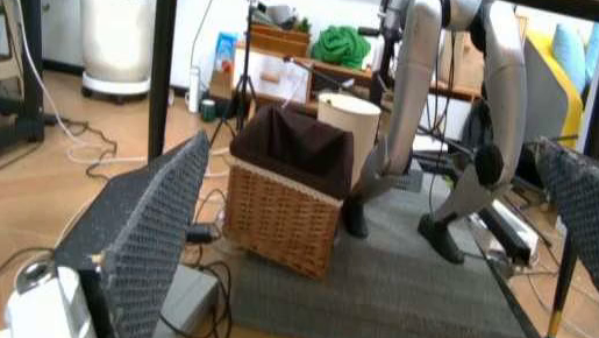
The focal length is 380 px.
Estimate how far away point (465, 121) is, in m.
2.37
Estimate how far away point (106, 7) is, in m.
2.12
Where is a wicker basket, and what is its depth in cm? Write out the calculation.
Pixel: (280, 218)
Endpoints: (228, 198), (331, 241)
Apparent size = sqrt((331 - 228)**2 + (241 - 198)**2) = 112 px
Physical size ~ 28.7 cm
Depth = focal length * physical size / apparent size = 380 * 28.7 / 112 = 97.4 cm
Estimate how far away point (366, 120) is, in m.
1.39
